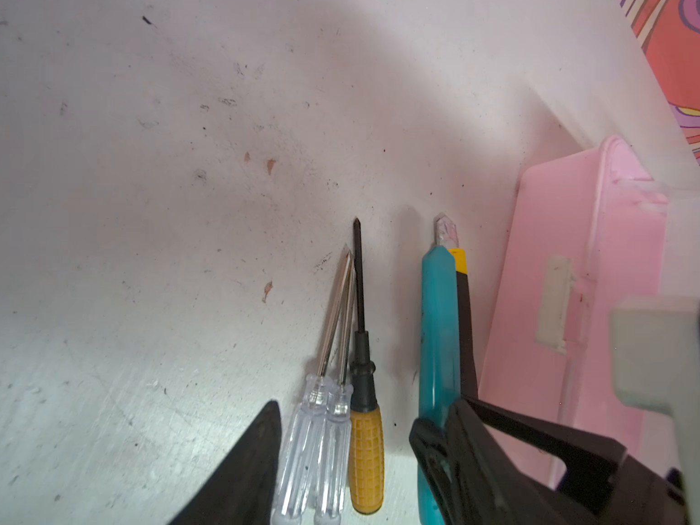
The horizontal and vertical correction to target the yellow-handled screwdriver is 0.00 metres to the right and 0.09 metres down.
Relative to the camera, the yellow-handled screwdriver sits at a depth of 0.18 metres.
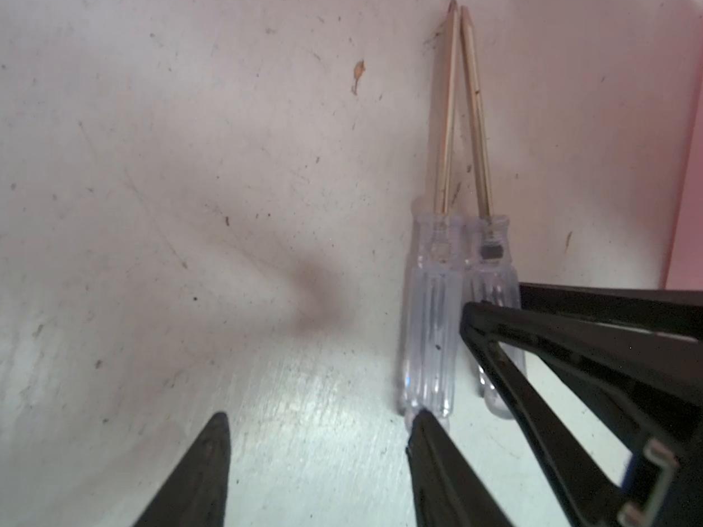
The horizontal and vertical correction to target the screwdriver at (490, 273) is 0.06 metres to the right and 0.01 metres up.
Relative to the camera, the screwdriver at (490, 273) sits at a depth of 0.14 metres.
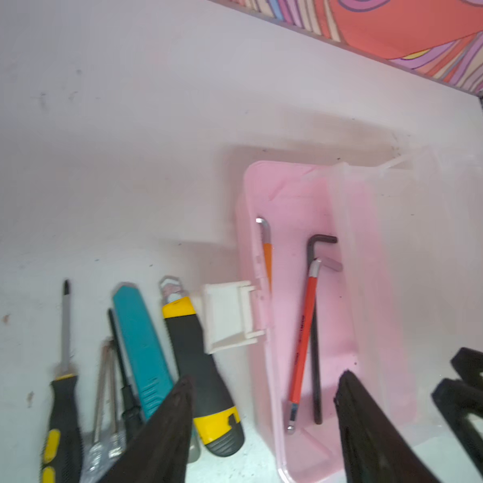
The horizontal and vertical correction to target the yellow-and-black utility knife at (217, 416) is 0.04 metres to the left and 0.16 metres down.
Relative to the camera, the black-and-yellow rubber-handled screwdriver at (61, 457) sits at a depth of 0.20 metres.
